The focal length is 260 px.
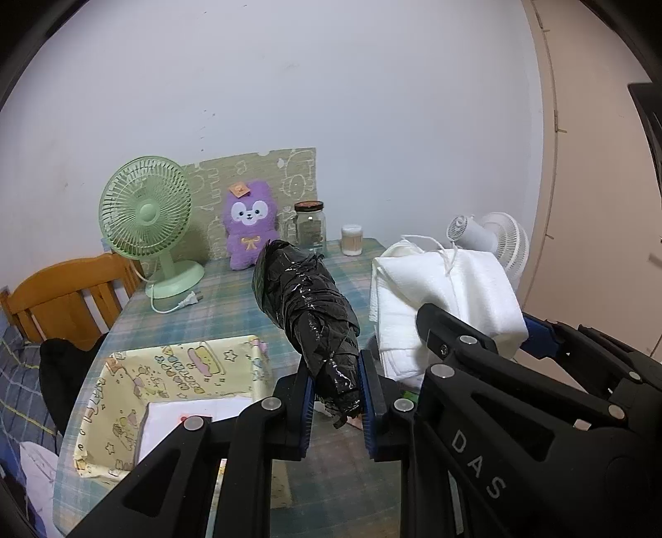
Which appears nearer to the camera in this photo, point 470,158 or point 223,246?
point 223,246

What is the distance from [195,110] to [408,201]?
0.687 m

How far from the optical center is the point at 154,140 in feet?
1.498

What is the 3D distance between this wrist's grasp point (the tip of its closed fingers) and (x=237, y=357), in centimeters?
16.0

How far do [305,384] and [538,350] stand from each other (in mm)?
115

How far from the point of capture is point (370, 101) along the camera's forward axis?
0.571 meters

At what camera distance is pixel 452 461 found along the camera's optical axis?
0.047m

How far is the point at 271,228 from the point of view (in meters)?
0.605

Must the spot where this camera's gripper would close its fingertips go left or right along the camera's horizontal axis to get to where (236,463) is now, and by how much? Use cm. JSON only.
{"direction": "left", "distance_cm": 2.4}

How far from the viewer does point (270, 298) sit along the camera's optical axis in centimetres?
12.0

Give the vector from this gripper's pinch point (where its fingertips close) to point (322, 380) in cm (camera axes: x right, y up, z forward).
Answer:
(-0.4, 0.1, -4.0)

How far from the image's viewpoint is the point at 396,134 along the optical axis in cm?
63.9

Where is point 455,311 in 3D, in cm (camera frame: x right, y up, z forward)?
(6.1, -1.1, 11.7)

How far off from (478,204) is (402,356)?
3.138ft

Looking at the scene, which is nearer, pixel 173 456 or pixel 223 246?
pixel 173 456

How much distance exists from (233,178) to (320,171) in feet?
0.774

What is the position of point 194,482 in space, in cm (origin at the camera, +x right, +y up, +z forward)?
(-3.5, -4.8, 4.3)

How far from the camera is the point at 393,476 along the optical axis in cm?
19.9

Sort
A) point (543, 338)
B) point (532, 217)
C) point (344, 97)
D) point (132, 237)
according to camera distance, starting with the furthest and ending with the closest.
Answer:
point (532, 217), point (344, 97), point (132, 237), point (543, 338)

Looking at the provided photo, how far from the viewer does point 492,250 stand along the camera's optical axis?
0.678 meters

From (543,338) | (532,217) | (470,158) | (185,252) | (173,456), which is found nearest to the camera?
(173,456)

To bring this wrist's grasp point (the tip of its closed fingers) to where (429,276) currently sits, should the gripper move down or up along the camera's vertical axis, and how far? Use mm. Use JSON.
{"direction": "up", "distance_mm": 42}

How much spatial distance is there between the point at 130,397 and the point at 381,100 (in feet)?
2.804

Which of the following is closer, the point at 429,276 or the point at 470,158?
the point at 429,276

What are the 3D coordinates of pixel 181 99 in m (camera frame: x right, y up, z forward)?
(-0.390, 0.490, 0.426)

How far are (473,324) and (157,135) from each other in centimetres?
75.6

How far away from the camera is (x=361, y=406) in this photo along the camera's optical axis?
8.7cm
